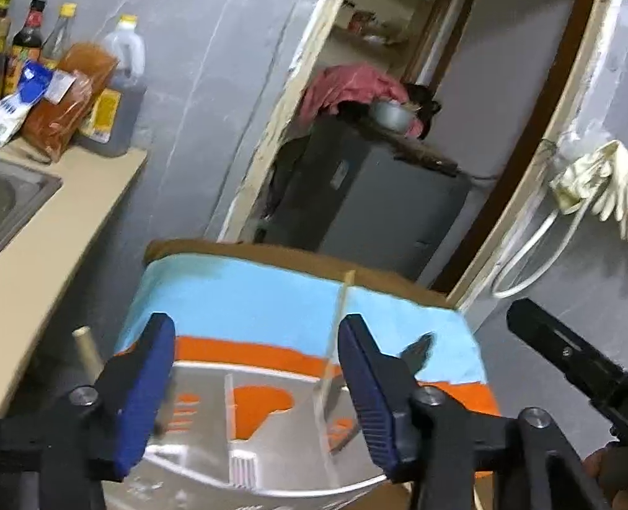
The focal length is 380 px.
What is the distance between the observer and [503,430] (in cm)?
7.4

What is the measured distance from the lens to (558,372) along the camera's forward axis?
822 millimetres

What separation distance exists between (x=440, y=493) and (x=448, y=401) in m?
0.028

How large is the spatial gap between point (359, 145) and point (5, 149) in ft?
3.361

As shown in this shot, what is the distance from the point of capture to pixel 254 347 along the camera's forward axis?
1.238 ft

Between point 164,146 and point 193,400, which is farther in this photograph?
point 164,146

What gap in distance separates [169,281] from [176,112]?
1.324ft

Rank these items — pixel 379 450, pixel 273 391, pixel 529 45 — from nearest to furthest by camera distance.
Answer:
pixel 379 450, pixel 273 391, pixel 529 45

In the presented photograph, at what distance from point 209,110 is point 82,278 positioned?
0.516 metres

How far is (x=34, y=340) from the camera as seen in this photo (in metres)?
0.262

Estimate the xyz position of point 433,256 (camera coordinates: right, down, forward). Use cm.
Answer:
(48.3, 1.3, 149.9)

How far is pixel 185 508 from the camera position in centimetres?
17.1

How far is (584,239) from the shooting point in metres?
0.846

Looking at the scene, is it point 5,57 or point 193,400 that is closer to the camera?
point 193,400

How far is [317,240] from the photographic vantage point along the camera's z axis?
134.2 cm

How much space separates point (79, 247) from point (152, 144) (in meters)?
0.370

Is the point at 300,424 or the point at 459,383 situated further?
the point at 459,383

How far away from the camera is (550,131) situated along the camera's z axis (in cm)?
87.7

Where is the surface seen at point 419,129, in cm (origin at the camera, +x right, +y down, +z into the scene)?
(51.9, -58.5, 172.1)

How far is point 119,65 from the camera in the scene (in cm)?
51.8

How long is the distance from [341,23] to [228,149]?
1.467 m

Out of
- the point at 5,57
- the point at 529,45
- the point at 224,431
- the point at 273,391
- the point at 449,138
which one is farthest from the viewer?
the point at 449,138

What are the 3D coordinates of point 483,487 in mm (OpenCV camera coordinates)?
(206, 269, 353)
